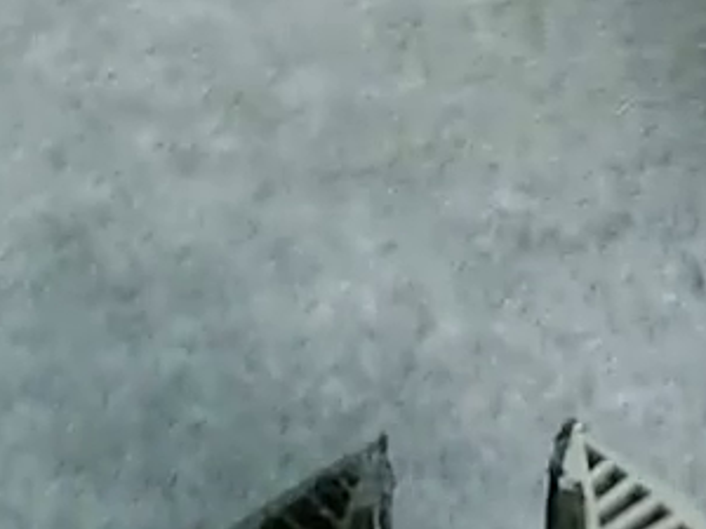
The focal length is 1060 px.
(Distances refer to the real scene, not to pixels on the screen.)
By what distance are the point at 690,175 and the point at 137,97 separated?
5.42 inches

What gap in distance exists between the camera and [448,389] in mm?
209

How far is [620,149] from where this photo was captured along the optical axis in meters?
0.23

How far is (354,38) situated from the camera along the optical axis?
0.877 feet

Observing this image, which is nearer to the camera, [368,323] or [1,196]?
[368,323]

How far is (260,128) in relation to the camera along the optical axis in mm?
259

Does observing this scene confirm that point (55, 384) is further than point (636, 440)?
Yes

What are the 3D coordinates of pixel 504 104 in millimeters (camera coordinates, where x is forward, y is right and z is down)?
(245, 35, -37)

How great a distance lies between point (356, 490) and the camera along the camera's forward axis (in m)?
0.13

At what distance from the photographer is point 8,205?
0.869 feet

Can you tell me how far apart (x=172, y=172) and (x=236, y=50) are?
3.9 centimetres

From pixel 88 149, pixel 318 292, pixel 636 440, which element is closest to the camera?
pixel 636 440

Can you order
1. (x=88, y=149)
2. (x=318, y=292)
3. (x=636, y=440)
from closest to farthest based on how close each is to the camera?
1. (x=636, y=440)
2. (x=318, y=292)
3. (x=88, y=149)

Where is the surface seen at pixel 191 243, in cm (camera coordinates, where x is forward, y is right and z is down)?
(24.5, -3.6, -0.5)

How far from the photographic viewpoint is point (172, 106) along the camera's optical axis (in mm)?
270

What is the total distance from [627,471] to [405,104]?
146mm

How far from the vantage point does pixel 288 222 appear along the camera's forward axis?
0.793ft

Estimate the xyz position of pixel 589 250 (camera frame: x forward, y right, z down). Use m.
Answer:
(0.219, 0.049, -0.003)

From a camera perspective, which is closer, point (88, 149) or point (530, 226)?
point (530, 226)

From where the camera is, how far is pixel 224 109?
26.5cm

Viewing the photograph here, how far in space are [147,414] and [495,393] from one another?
0.07 m

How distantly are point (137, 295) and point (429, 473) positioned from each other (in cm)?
8.1

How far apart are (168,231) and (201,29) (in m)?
0.06
